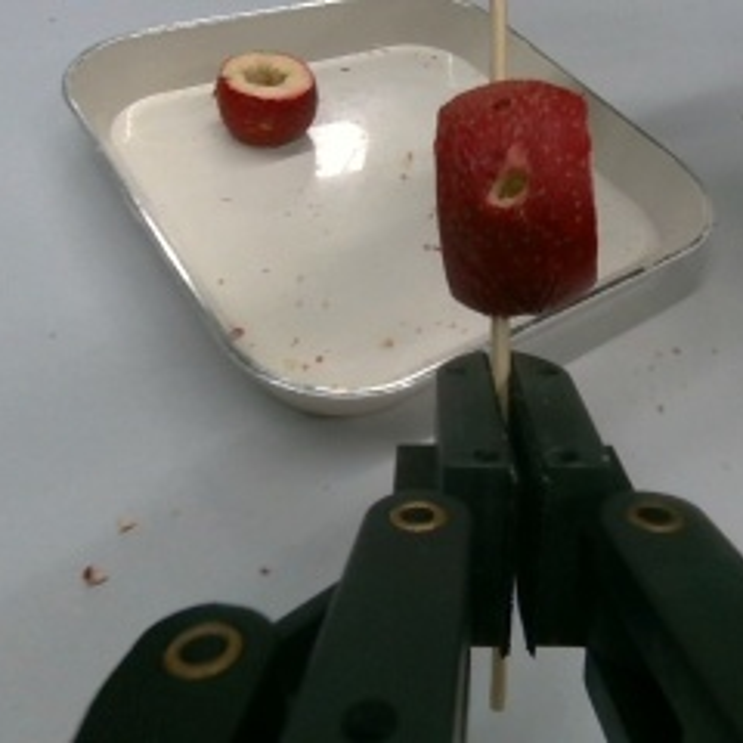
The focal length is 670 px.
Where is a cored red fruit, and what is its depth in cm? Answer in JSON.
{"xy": [515, 205], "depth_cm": 8.0}
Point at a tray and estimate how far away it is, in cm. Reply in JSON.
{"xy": [292, 227], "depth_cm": 18.6}
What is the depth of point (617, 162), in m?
0.221
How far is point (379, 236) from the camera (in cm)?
18.9
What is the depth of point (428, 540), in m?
0.067
